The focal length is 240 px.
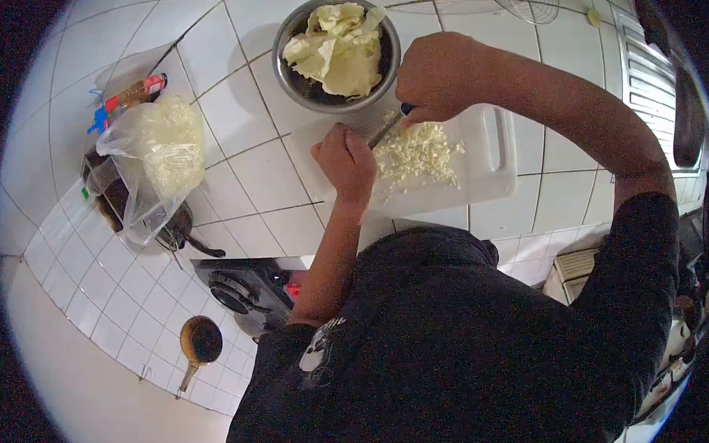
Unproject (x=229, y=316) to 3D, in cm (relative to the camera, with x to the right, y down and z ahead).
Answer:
(-77.3, 57.9, 121.7)

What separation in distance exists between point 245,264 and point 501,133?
941 millimetres

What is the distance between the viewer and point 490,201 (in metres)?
0.398

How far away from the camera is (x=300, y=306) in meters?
0.377

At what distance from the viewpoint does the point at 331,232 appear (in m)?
0.379

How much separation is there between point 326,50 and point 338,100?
0.069 metres

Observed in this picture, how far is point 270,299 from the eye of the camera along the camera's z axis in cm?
90.8

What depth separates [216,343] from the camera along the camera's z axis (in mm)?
1034

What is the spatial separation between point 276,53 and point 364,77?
0.128 m

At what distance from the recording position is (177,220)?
1.839 feet

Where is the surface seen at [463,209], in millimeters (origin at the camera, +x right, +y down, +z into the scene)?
(211, -25, 425)

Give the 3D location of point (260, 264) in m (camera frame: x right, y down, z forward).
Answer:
(-0.388, 0.177, 0.903)

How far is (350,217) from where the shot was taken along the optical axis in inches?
14.65

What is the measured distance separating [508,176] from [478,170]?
6.0cm

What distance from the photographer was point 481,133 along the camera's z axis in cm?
32.0

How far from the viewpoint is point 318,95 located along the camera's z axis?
0.901 feet
